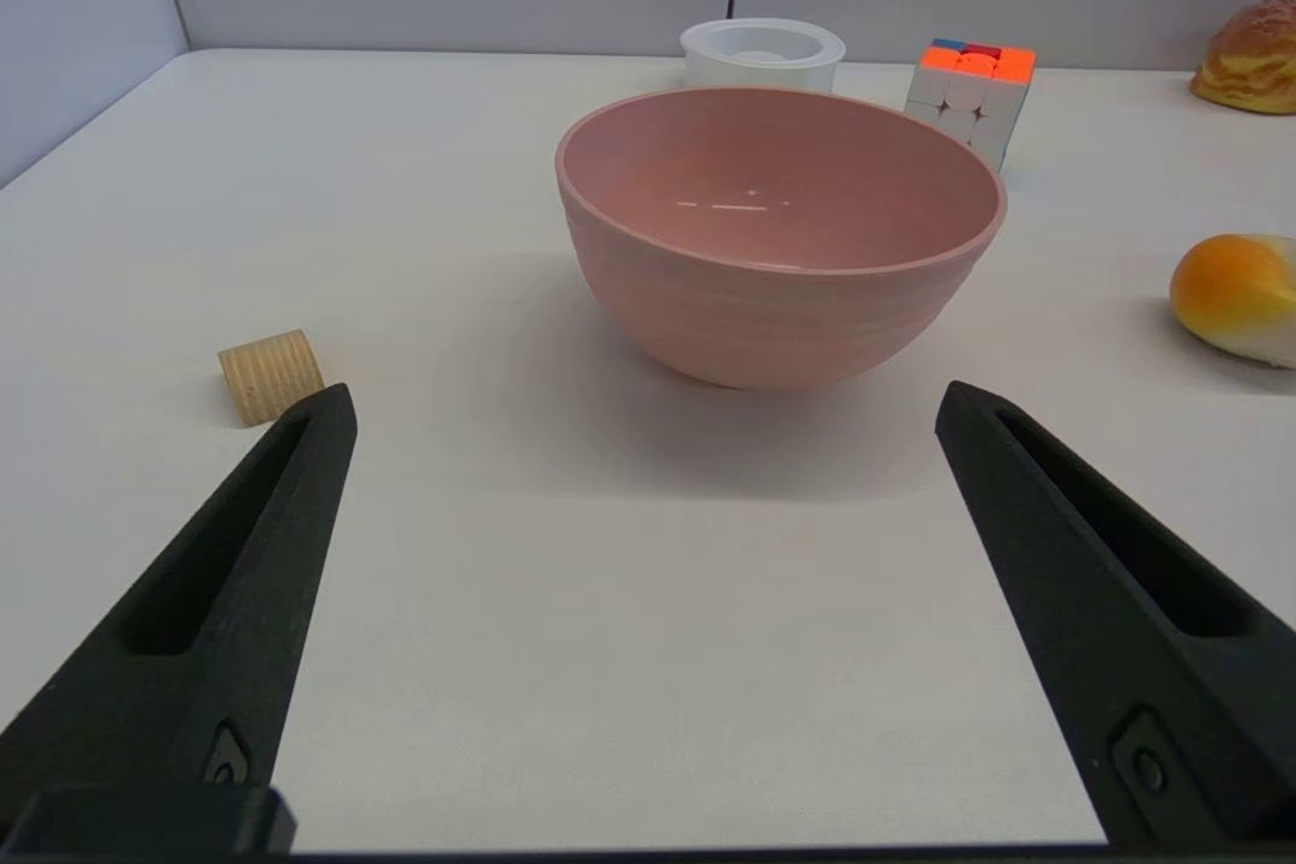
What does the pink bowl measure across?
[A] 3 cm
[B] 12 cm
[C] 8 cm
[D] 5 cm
B
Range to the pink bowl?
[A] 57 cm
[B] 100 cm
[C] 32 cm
C
